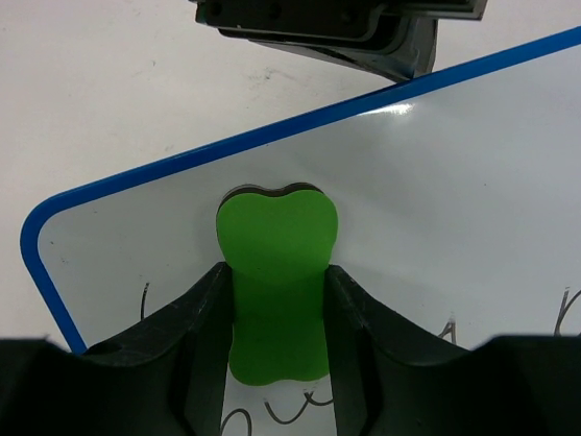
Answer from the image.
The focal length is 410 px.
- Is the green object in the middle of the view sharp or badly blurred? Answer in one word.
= Sharp
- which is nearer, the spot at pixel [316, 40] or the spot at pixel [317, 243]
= spot at pixel [316, 40]
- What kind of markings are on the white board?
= The white board has dark, thin, curving pen-like lines drawn on it.
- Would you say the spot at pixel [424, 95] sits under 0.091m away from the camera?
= nope
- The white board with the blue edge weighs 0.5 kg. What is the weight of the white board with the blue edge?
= The white board with the blue edge weighs 0.5 kg.
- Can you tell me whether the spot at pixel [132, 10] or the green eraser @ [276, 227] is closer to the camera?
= green eraser @ [276, 227]
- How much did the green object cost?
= The photo can't show what the green object cost, so I can't tell.
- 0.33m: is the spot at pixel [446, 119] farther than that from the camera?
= nope
